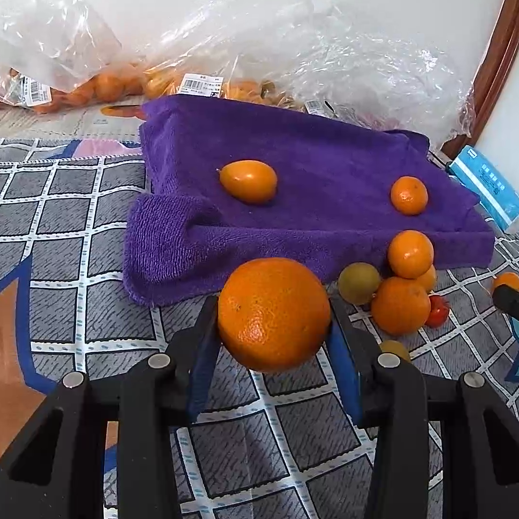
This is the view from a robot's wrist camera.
If this photo were mirrored left-to-right, would the tangerine located at x=407, y=191 then appear to the right of the oval orange fruit located at x=273, y=317?
No
Approaching the tangerine located at x=407, y=191 to sweep it apart from the oval orange fruit located at x=273, y=317: come at it from the left or right, in camera terms?
Left
If the photo is rotated 90 degrees clockwise, which ends up farther right: the oval orange fruit located at x=273, y=317 or the tangerine located at x=407, y=191?
The tangerine
Stretching a string straight from the camera to each, which of the oval orange fruit located at x=273, y=317 or the tangerine located at x=407, y=191 needs less string?
The oval orange fruit
